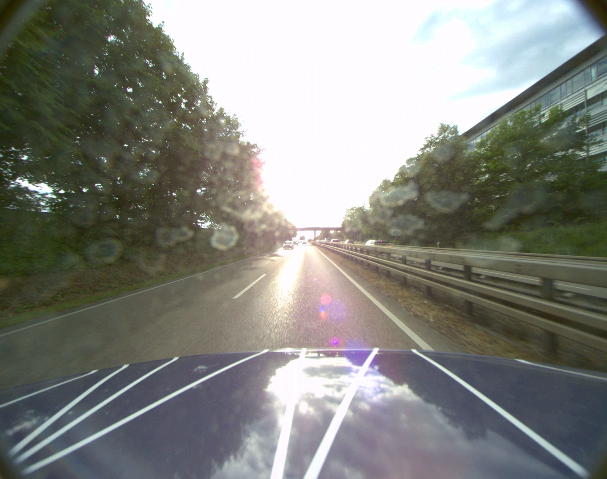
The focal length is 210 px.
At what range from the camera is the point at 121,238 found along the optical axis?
1316 centimetres

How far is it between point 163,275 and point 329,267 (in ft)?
32.8

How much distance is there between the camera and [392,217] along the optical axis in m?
38.6

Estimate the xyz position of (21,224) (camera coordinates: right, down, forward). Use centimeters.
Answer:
(-1075, -64, 810)

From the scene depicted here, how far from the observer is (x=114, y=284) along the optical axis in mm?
10005

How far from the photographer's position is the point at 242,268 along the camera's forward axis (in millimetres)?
13106

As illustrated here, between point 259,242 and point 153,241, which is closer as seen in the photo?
point 153,241

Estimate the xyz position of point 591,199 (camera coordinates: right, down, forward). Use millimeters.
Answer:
(25046, -3738, 18634)

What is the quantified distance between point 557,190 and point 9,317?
3511 centimetres

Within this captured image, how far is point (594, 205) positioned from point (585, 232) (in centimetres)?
933

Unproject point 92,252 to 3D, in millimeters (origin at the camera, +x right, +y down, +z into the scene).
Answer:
(-10405, 515, 10452)

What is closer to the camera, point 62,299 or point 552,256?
point 62,299

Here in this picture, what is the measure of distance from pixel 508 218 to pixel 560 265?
2242 cm

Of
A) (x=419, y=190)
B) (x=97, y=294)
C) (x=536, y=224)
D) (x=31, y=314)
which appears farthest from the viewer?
(x=419, y=190)

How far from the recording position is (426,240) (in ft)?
97.6

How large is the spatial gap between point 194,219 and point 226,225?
1127 centimetres

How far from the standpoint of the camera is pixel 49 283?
810 cm

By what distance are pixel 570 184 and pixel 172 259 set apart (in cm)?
3354

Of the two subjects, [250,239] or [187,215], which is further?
[250,239]

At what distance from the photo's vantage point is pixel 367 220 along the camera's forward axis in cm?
4847

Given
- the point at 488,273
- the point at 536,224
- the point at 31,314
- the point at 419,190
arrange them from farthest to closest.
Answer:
1. the point at 419,190
2. the point at 536,224
3. the point at 31,314
4. the point at 488,273

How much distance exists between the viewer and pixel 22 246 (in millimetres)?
7926

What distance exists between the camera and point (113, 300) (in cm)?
677
